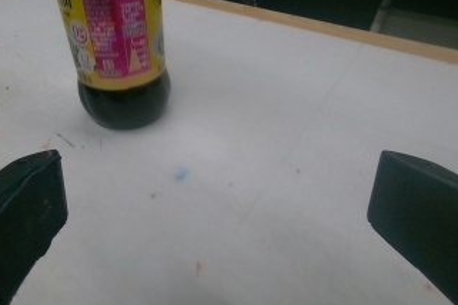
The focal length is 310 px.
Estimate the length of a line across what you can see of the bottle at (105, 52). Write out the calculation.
Actual span ~ 5.4 cm
Opposite edges: (73, 56), (163, 47)
Span in the image = sqrt((163 - 73)**2 + (56 - 47)**2) = 90 px
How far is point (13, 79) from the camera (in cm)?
27.3
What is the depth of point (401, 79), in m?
0.282
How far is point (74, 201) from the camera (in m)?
0.174
